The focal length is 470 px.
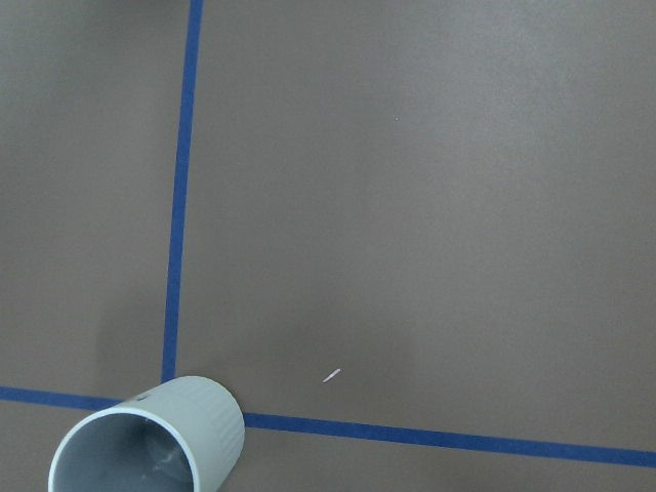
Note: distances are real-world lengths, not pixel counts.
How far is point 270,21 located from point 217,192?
0.135 meters

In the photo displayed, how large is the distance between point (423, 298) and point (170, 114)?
0.769ft

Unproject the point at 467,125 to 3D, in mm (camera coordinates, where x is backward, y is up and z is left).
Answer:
(-334, 84, -99)

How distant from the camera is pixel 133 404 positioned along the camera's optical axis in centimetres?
26.0

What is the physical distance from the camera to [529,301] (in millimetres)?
322

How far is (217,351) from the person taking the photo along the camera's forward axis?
345mm

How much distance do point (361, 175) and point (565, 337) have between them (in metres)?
0.178

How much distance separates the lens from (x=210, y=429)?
28.1 cm

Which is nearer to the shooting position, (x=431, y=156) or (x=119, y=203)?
(x=431, y=156)

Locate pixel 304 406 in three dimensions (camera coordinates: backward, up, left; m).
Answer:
(-0.336, -0.115, 0.017)

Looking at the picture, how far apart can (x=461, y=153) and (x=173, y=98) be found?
0.219 metres

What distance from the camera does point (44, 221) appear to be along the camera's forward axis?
0.368m

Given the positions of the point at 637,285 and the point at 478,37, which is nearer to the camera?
the point at 637,285

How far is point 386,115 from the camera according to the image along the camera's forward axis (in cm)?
34.2

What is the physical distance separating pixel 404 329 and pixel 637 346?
0.153 m

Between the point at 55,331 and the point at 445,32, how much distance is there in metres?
0.367

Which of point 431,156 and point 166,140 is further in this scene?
point 166,140

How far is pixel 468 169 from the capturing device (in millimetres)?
332

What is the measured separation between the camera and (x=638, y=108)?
322mm

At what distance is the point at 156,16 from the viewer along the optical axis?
36.8cm

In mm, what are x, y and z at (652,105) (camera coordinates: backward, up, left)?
(-321, 95, -221)
